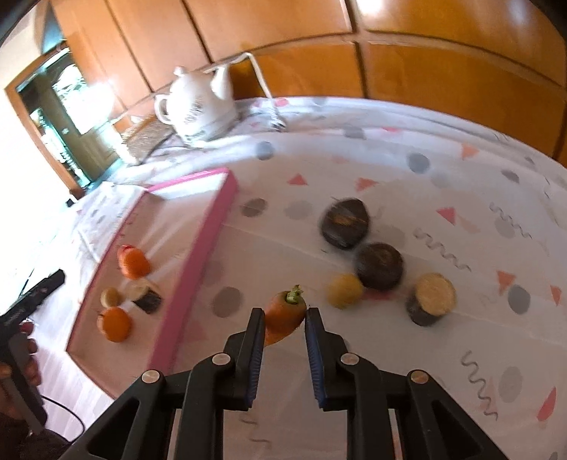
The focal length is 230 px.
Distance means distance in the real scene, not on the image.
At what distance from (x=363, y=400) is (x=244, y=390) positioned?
3.7 cm

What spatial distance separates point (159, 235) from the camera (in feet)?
0.980

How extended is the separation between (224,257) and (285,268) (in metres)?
0.069

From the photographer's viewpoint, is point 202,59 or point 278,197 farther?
point 202,59

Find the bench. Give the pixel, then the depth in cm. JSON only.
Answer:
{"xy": [422, 385], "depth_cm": 5.2}

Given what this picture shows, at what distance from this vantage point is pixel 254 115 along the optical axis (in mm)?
506

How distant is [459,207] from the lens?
207mm

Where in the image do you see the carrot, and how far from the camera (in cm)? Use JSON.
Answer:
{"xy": [285, 314], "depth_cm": 11.6}

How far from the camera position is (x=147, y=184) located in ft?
1.468

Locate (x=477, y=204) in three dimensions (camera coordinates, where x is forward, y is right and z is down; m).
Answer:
(0.202, 0.225, -0.037)

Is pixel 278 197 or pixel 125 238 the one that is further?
pixel 125 238

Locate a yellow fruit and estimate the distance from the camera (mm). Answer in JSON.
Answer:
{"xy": [344, 291], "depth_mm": 166}

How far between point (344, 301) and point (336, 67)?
0.412 meters

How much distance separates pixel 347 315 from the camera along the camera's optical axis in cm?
17.0

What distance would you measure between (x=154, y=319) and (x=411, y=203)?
1.000 ft

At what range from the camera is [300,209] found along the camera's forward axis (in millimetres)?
259

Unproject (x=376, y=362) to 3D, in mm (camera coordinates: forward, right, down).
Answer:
(140, 69, 95)

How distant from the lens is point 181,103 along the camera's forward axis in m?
0.413

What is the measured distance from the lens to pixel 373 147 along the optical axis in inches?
11.20
